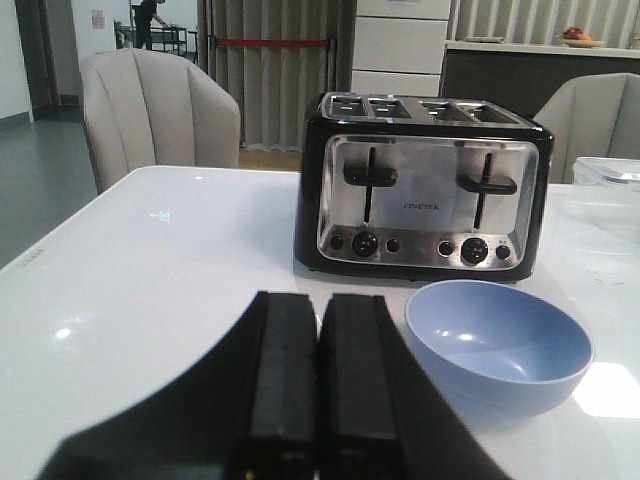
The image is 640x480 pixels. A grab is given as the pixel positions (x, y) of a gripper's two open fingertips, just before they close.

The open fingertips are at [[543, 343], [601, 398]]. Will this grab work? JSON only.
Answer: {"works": false, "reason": "slips"}

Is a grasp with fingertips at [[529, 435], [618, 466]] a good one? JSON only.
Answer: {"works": false, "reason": "misses"}

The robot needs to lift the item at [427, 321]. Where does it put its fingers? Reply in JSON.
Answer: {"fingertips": [[436, 403], [479, 370]]}

